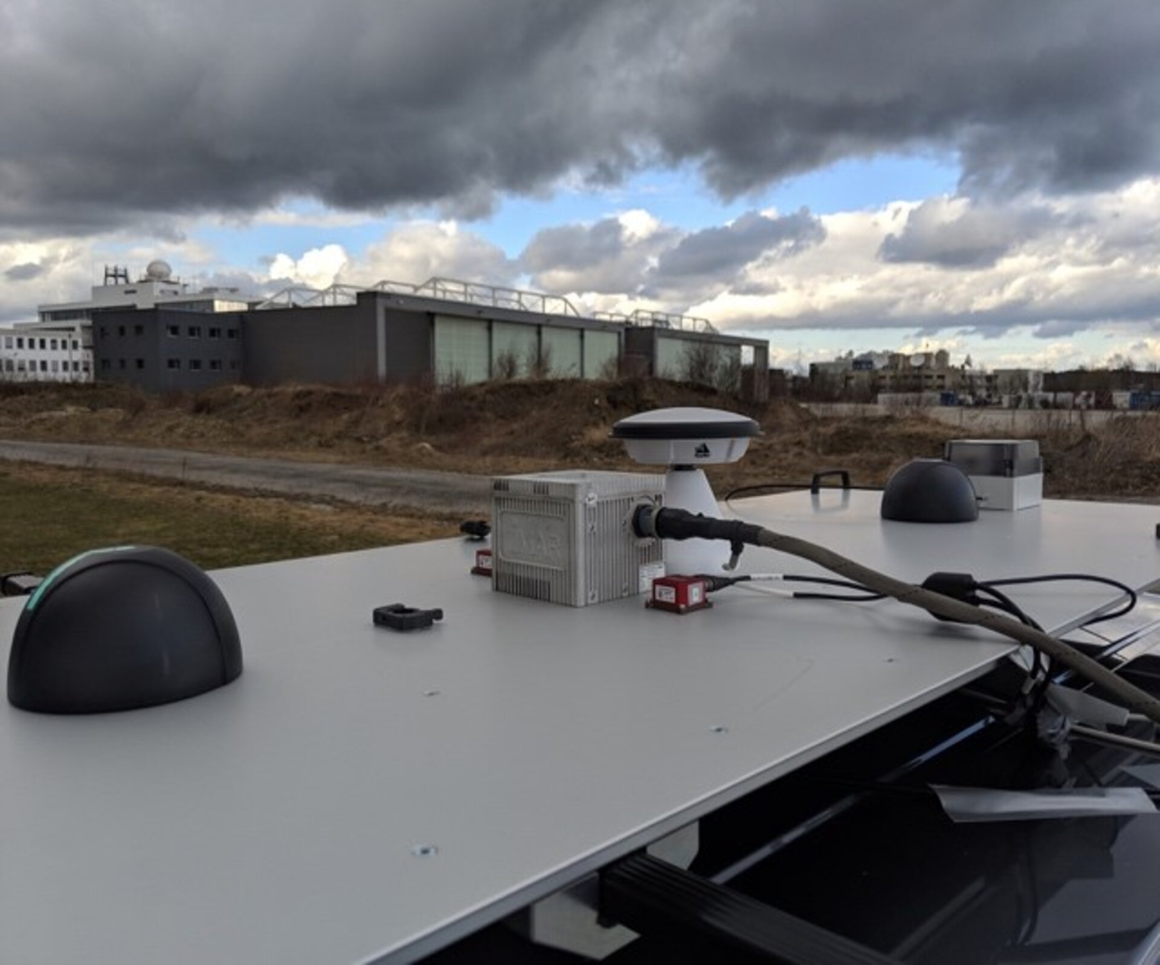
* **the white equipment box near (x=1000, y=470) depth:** 207.4 centimeters
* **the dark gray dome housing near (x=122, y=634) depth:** 109.1 centimeters
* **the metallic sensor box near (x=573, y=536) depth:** 137.7 centimeters
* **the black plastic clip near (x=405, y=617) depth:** 129.7 centimeters
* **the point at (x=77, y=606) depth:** 108.6 centimeters
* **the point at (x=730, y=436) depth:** 149.2 centimeters
